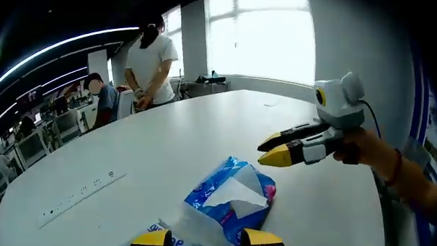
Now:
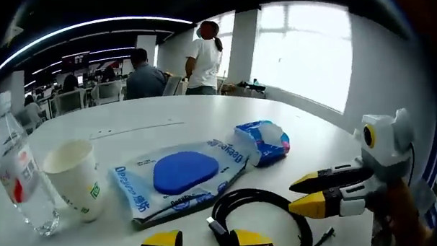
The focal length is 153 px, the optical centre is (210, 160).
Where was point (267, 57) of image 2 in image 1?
[222, 45]
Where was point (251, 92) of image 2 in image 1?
[211, 87]
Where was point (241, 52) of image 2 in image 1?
[193, 46]
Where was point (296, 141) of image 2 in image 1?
hidden
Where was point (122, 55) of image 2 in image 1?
[76, 77]
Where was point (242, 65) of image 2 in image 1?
[197, 59]
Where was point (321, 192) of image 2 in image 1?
moved
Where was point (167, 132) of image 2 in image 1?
[108, 200]
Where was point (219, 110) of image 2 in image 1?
[174, 130]
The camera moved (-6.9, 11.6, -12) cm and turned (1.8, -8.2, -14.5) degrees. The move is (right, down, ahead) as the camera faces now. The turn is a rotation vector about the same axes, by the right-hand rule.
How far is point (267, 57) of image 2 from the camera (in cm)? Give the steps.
In image 1: (222, 45)
Lens distortion: too large to triangulate
Estimated depth: about 222.4 cm
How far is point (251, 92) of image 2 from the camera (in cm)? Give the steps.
In image 1: (211, 87)
Lens distortion: too large to triangulate
Estimated depth: about 239.4 cm
